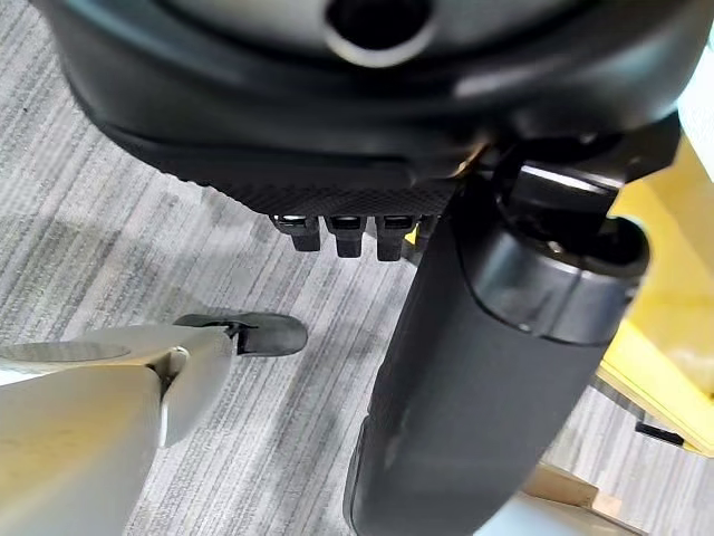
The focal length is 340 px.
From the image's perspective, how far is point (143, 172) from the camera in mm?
467

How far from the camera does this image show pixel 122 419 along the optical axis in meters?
0.167

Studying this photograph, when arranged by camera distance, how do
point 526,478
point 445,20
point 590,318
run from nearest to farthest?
point 445,20, point 590,318, point 526,478

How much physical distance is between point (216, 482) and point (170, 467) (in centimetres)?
7.3

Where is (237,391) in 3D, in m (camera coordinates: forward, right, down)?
(0.522, -0.210, 0.170)

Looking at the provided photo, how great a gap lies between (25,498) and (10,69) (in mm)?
563

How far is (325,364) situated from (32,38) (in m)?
0.589

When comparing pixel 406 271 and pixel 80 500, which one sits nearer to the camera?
pixel 80 500

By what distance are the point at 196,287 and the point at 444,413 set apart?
498mm

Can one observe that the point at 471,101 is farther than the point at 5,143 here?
No

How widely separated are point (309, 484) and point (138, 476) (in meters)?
0.466

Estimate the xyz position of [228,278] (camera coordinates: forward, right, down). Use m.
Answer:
(0.509, -0.219, -0.002)

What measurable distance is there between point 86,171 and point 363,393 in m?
0.525

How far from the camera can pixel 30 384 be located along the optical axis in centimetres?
15.5

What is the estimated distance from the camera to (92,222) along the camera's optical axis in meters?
0.450

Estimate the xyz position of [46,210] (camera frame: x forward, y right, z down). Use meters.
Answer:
(0.431, -0.419, -0.089)

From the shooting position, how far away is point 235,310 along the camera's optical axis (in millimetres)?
516

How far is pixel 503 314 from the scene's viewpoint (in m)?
0.065

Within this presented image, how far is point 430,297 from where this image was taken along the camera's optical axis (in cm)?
7.4

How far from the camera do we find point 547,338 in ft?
0.215

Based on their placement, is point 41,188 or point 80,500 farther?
point 41,188

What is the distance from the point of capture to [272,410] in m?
0.546

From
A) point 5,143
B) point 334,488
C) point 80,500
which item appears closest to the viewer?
point 80,500
